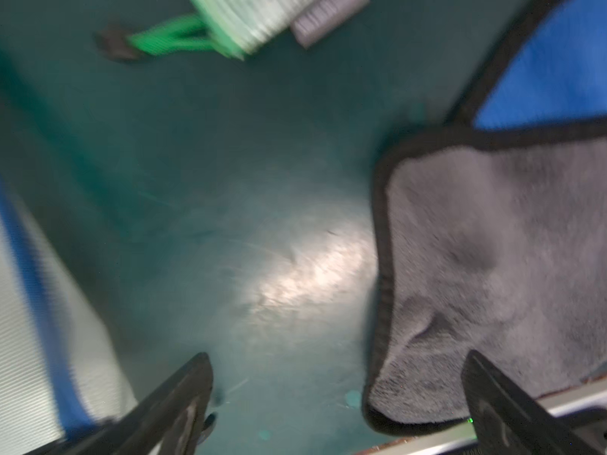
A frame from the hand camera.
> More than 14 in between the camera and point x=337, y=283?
no
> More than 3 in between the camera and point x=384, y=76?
yes
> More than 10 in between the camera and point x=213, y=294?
no
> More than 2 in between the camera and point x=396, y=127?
yes
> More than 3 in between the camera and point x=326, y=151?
yes
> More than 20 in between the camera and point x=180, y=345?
no
